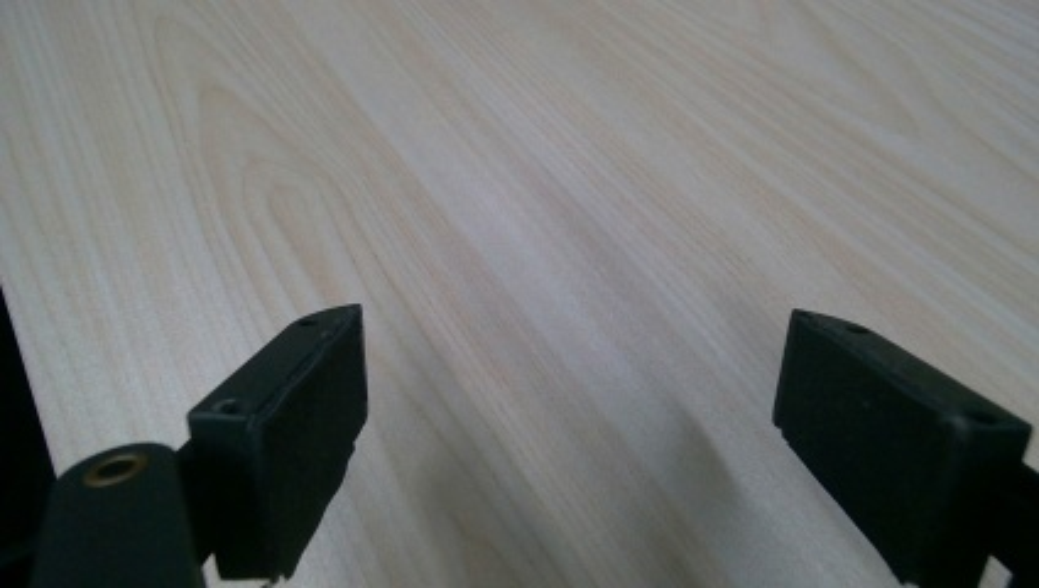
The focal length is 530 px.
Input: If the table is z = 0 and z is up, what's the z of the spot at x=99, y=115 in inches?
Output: approx. 0.0 in
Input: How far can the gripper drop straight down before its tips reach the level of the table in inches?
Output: approx. 0.8 in
